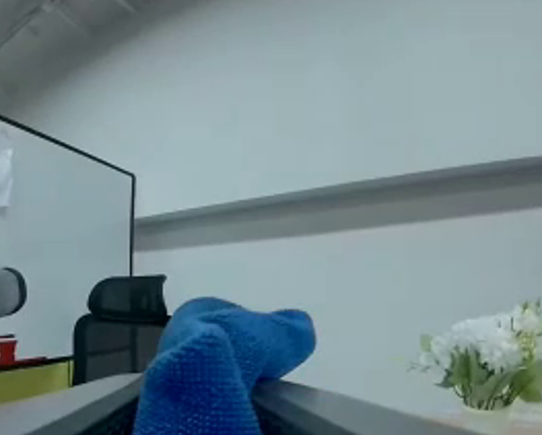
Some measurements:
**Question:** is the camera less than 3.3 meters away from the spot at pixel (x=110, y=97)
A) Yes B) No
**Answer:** A

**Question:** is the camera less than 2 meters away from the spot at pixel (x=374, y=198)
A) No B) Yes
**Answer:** B

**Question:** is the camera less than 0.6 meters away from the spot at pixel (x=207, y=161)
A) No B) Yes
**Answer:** A

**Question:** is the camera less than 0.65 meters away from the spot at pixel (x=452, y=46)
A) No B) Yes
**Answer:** A

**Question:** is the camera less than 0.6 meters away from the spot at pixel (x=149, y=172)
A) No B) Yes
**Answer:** A

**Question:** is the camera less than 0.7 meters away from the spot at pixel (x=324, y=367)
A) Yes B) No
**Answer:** B

